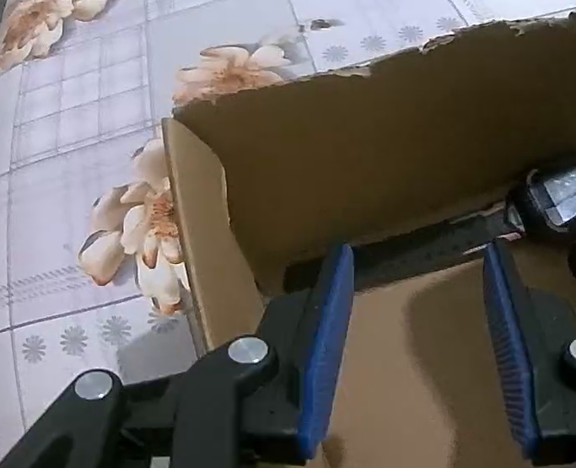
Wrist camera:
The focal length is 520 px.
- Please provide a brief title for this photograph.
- Gripper Reaching into a Container
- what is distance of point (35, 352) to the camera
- 237 mm
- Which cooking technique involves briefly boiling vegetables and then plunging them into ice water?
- Blanching
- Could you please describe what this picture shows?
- A black and blue gripper reaches into an open cardboard box holding dark items, which rests on a pale surface with a floral pattern.
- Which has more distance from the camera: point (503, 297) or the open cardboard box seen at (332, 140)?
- the open cardboard box seen at (332, 140)
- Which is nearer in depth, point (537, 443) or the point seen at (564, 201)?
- point (537, 443)
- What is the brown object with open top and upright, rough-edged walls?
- A cardboard box
